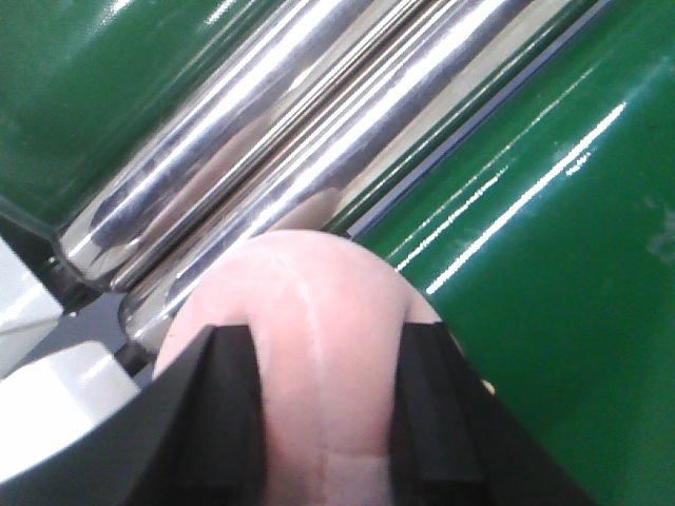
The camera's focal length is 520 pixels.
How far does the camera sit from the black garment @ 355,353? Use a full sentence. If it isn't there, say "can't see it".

can't see it

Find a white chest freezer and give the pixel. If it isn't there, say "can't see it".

can't see it

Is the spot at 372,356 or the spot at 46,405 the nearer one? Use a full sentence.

Depth-wise, of the spot at 372,356 and the spot at 46,405, the nearer is the spot at 372,356.

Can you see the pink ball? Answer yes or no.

yes

